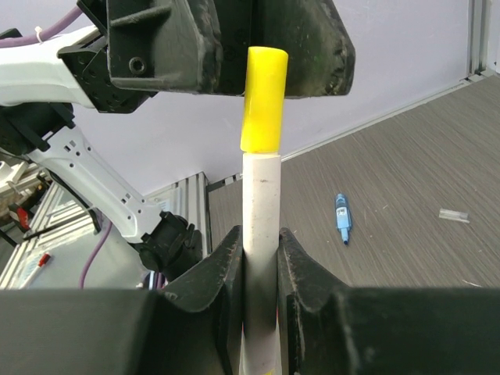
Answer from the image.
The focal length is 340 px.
width across the yellow cap at (x=266, y=58): 0.5 in.
camera range to the yellow cap at (x=266, y=58): 3.8 in.
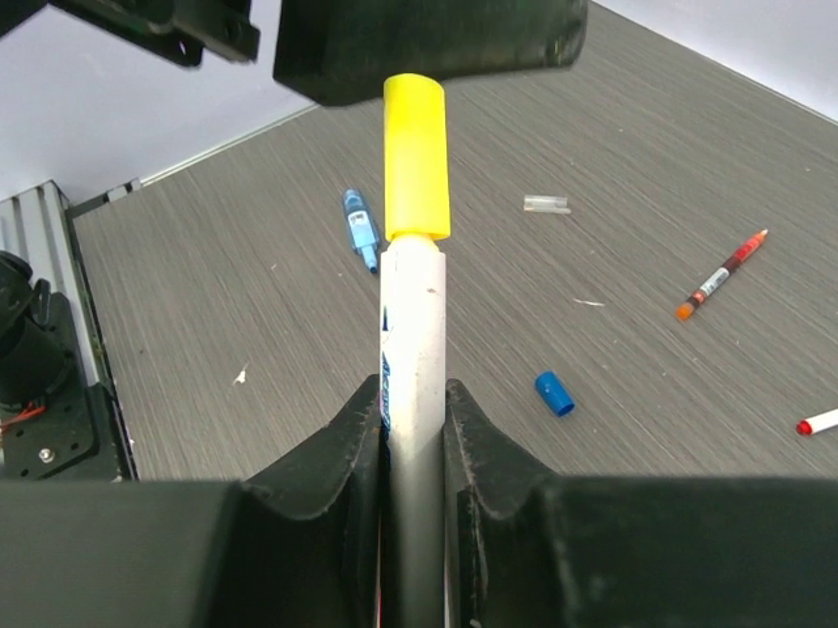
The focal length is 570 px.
camera range to the red-orange pen at (x=736, y=261): 18.1 in.
